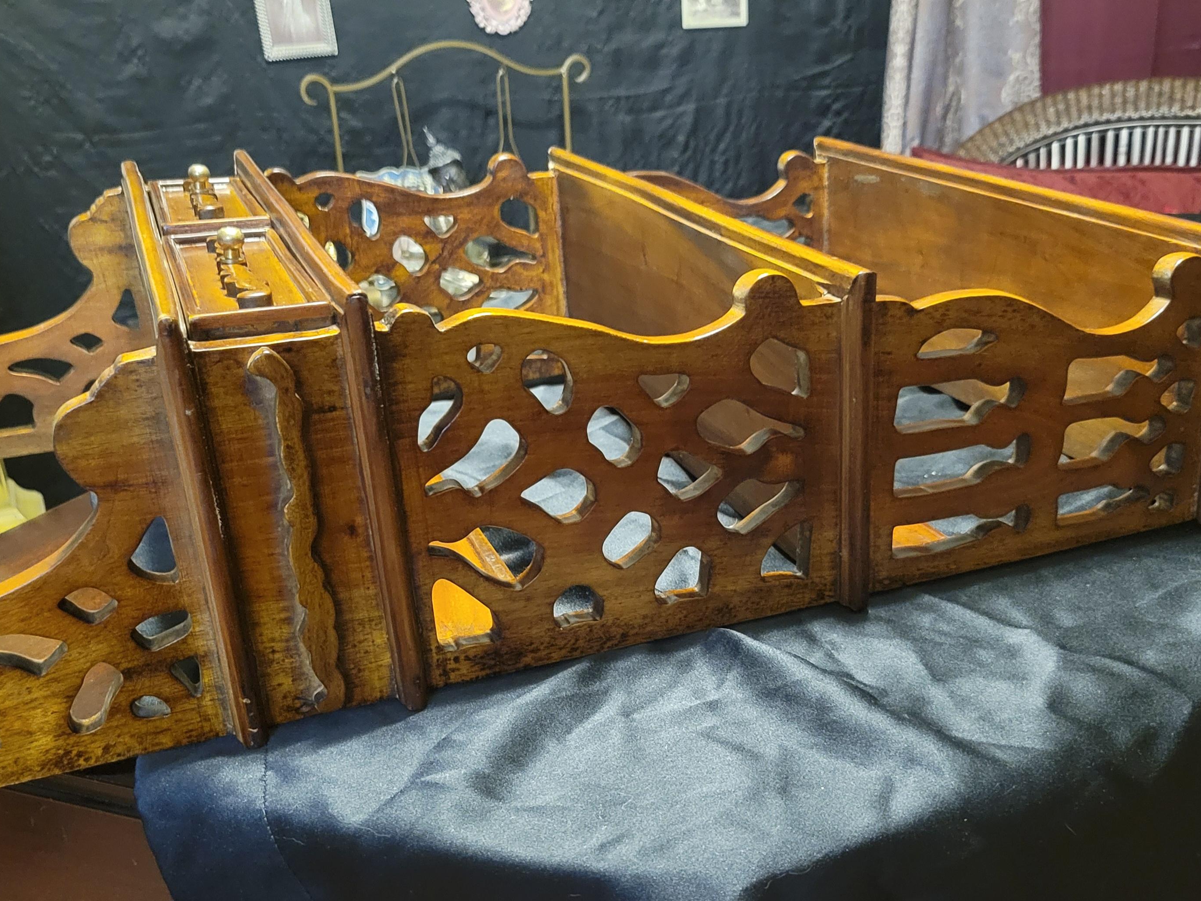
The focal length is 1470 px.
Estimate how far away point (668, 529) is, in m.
0.704
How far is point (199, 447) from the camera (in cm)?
61.7
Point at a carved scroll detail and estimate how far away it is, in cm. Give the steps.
Location: (296, 539)
Opposite edges: (269, 348), (317, 707)
Apparent size = sqrt((317 - 269)**2 + (707 - 348)**2) = 362 px
Real size ~ 15.8 cm
Distance = focal length * real size / apparent size = 1470 * 15.8 / 362 = 64.2 cm
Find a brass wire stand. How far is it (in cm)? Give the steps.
Location: (432, 48)
Opposite edges: (298, 93), (589, 72)
Apparent size = sqrt((589 - 298)**2 + (93 - 72)**2) = 292 px
Real size ~ 30.4 cm
Distance = focal length * real size / apparent size = 1470 * 30.4 / 292 = 153.0 cm
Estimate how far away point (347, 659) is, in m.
0.674
